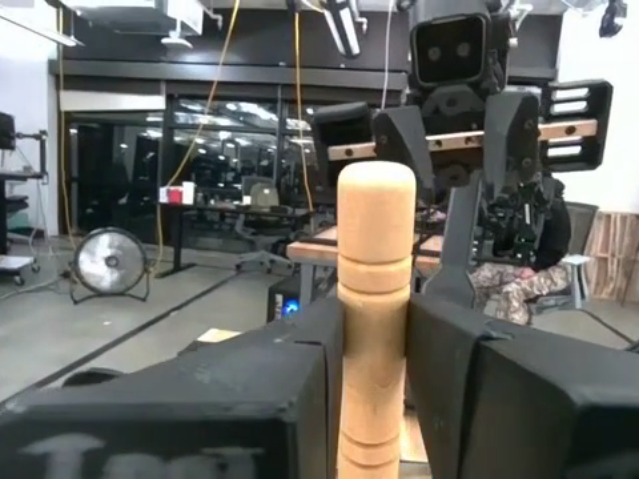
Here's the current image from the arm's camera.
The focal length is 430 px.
For this image, determine the depth of point (242, 100). Roughly is fine.
501cm
Please tell me the depth of point (326, 229) as seen from the camera. Roughly is fine.
246cm
Of point (132, 157) and point (143, 316), which is a longer way from the camera?
point (132, 157)
